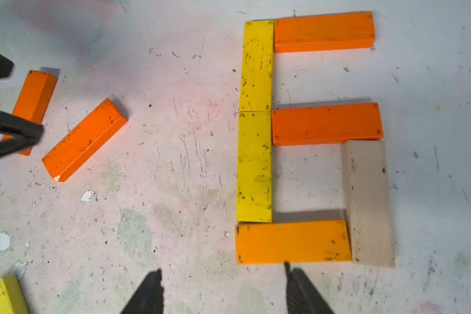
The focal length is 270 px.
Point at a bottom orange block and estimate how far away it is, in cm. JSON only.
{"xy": [292, 243], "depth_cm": 21.4}
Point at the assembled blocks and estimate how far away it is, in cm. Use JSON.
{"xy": [255, 127], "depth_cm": 24.6}
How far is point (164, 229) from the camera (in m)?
0.250
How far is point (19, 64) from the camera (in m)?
0.345
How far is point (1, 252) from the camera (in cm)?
27.7
